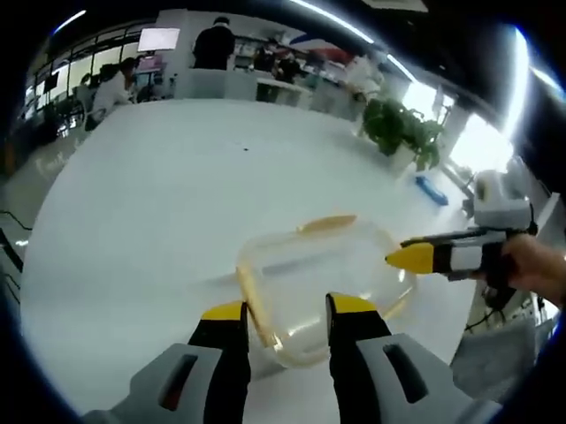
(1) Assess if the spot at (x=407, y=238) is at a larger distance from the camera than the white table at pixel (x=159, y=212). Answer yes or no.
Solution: Yes
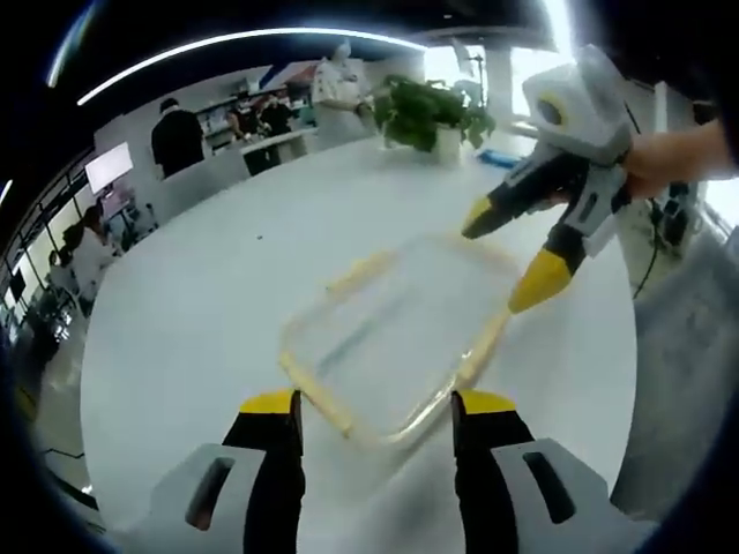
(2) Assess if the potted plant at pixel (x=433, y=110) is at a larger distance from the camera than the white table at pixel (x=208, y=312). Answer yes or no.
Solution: Yes
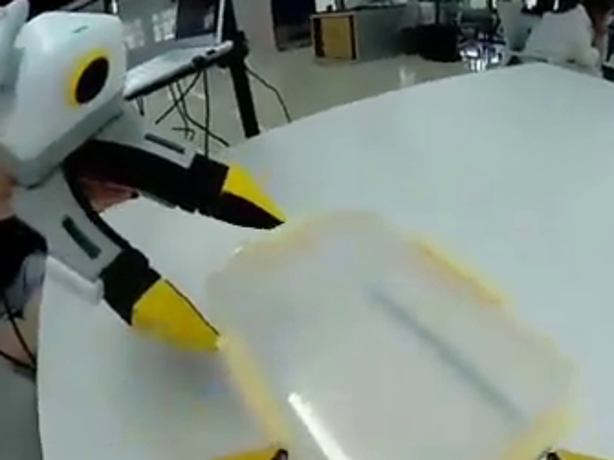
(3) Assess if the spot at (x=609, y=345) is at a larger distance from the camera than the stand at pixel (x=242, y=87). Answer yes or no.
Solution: No
